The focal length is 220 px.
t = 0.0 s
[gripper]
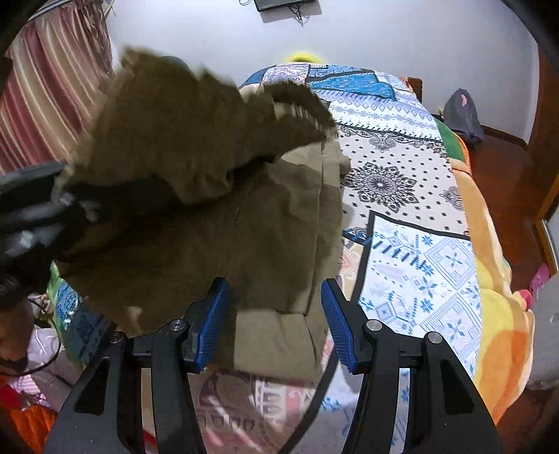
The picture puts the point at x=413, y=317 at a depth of 13.3 cm.
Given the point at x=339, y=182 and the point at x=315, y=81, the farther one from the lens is the point at x=315, y=81.
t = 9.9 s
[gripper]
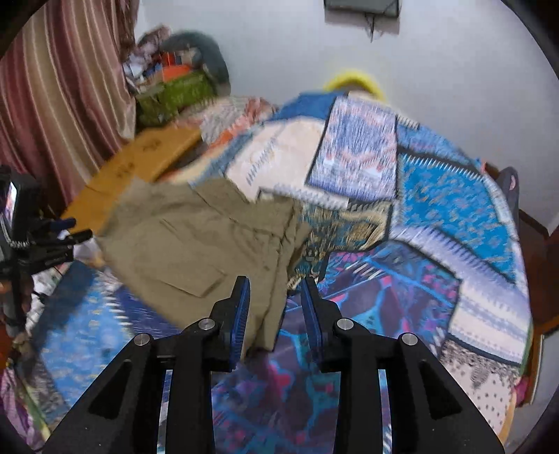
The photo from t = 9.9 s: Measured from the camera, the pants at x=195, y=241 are 21.0 cm away.
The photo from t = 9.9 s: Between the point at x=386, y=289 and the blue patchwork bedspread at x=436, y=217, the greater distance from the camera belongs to the blue patchwork bedspread at x=436, y=217.
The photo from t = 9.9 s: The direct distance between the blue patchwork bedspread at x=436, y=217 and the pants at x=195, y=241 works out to 31.0 cm.
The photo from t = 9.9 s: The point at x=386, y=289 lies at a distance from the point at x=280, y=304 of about 10.3 cm.
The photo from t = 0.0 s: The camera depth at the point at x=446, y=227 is 18.5 cm.
